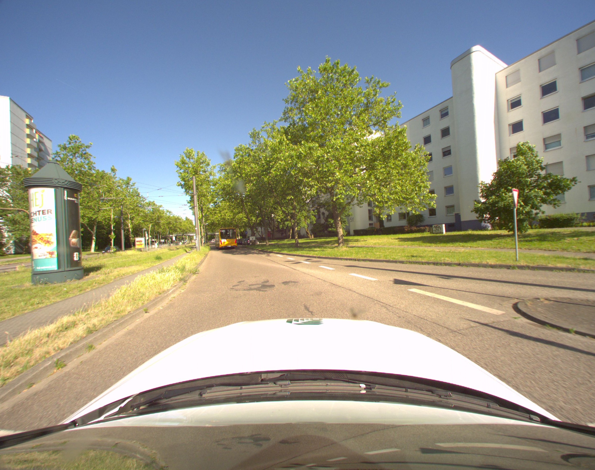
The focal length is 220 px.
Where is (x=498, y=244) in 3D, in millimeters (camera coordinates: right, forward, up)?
(12946, 14605, -718)

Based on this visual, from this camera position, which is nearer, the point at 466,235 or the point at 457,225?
the point at 466,235

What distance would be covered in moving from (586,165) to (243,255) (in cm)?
3323

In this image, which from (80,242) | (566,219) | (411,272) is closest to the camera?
(411,272)

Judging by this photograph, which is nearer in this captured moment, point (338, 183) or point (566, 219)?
point (338, 183)

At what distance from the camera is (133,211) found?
4163cm

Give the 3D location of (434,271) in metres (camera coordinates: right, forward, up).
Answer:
(4.80, 8.05, -1.36)

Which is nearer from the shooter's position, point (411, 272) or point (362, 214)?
point (411, 272)

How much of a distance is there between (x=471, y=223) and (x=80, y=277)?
1327 inches

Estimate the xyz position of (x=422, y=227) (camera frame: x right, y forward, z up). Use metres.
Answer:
(16.27, 29.87, 0.81)

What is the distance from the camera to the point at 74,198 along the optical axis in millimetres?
10036

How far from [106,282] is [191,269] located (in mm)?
3090

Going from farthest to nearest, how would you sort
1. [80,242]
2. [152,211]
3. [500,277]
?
[152,211]
[80,242]
[500,277]

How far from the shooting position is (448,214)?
3198 centimetres

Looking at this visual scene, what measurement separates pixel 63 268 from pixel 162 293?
7.22 meters

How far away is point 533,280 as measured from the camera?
610 cm

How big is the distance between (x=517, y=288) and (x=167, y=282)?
9315 mm

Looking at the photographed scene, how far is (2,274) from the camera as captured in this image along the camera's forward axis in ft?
52.0

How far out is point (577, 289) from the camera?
16.4 feet

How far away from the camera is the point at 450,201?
31594mm

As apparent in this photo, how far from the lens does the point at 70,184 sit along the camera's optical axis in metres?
9.81

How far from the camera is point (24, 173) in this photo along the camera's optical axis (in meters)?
46.7

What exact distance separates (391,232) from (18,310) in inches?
1414
